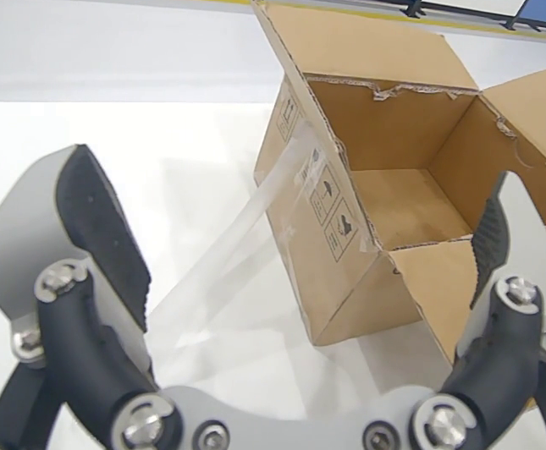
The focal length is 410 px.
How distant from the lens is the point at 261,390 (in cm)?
38.0

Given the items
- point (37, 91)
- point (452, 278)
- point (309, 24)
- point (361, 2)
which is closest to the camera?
point (452, 278)

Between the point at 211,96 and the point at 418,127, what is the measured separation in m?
1.298

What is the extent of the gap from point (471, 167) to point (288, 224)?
0.294 metres

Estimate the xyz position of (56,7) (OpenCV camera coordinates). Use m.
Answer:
(-1.040, -1.028, 1.807)

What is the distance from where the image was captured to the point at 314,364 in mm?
405

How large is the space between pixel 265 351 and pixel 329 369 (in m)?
0.063

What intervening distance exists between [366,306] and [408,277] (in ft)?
0.305

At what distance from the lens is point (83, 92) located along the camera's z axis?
149.1 cm

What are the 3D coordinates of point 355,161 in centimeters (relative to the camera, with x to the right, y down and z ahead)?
(11.8, -8.9, 56.7)

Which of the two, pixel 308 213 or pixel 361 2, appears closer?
pixel 308 213

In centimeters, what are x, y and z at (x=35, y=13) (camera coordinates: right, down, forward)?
(-109.1, -95.5, 173.2)

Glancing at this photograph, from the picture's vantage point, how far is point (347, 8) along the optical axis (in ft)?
8.725

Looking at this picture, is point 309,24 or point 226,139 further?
point 226,139

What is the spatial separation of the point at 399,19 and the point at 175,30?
1840 millimetres

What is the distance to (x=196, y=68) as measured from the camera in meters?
1.779

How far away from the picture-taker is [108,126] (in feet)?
1.742

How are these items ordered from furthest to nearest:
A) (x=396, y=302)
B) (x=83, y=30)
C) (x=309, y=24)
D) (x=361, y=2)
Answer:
(x=361, y=2), (x=83, y=30), (x=309, y=24), (x=396, y=302)

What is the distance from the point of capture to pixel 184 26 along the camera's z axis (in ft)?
6.505

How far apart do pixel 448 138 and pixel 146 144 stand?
1.416 feet

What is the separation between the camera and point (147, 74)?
1.664 metres

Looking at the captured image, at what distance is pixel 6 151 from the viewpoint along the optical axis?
0.467m

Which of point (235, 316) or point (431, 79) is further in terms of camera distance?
point (431, 79)
